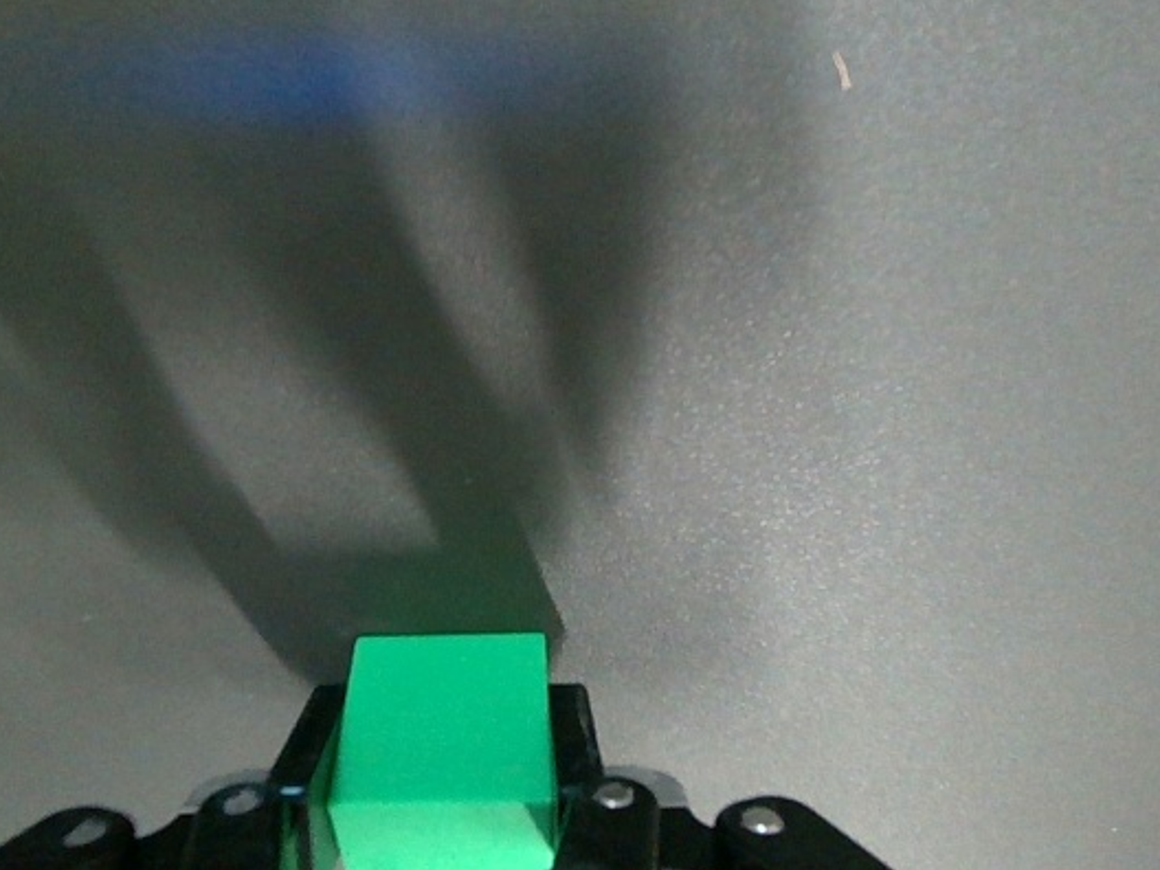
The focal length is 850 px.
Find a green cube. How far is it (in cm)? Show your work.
Location: (442, 802)
Edges: (334, 778), (551, 773)
Size in pixels = √((551 - 334)² + (778 - 773)²) = 217 px
Actual size ≈ 3.4 cm
Distance = focal length · actual size / size in pixels = 850 · 3.4 / 217 = 13.3 cm
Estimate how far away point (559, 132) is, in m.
0.10
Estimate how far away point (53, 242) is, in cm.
11.1
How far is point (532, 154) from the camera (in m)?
0.10
